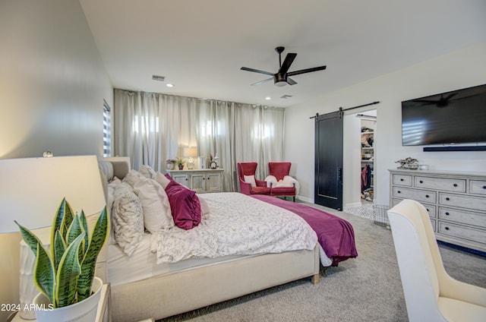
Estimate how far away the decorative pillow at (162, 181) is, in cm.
237.2
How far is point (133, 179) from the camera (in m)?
2.177
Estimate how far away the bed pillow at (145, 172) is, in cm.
285.9
